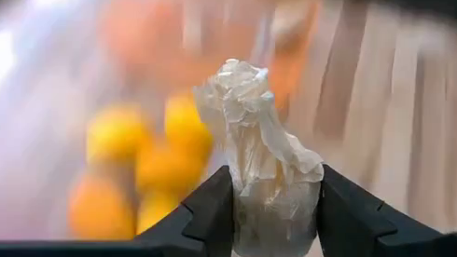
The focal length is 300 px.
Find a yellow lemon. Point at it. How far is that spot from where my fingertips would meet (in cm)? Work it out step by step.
Where the fingertips would meet: pixel (275, 182), depth ≈ 11.0 cm
Yellow lemon: pixel (119, 132), depth ≈ 31.2 cm
Ahead = object depth − fingertip depth = 31.2 − 11.0 = 20.2 cm
Right of the fingertips ≈ -14.2 cm
Down from the fingertips ≈ -1.6 cm
Total distance = √(ahead² + right² + down²) = √(20.2² + (-14.2)² + (-1.6)²) = 24.7 cm
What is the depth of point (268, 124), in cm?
9.7
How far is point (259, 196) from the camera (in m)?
0.092
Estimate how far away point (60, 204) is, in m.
0.314
